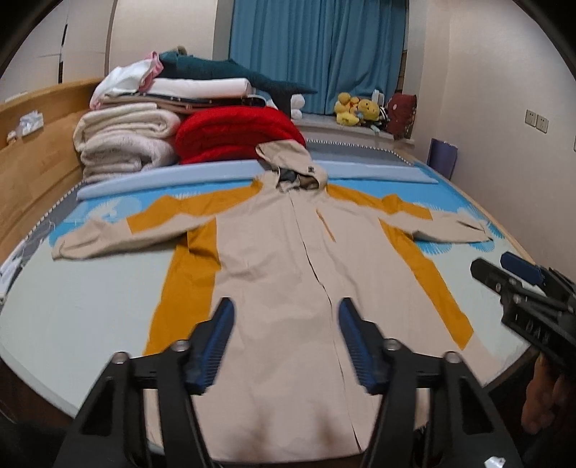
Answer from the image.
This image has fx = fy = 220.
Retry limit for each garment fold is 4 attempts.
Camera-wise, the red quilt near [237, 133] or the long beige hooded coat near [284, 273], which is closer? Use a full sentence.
In the comparison between the red quilt near [237, 133] and the long beige hooded coat near [284, 273], the closer to the camera is the long beige hooded coat.

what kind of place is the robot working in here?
It's a bedroom, with the work happening on a bed.

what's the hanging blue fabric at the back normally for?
It's a curtain, normally used to block light and give privacy.

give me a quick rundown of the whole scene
A long beige garment with mustard-coloured panels is laid open with its sleeves spread out. Behind it are folded bedding, a red padded bundle and some yellow plush toys, with a blue curtain at the back. Black gripper fingers show at the bottom and right edges.

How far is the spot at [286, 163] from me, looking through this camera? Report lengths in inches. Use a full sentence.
Relative to the camera, the spot at [286, 163] sits at a depth of 31.2 inches.

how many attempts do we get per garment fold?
The limit is 4 attempts per fold.

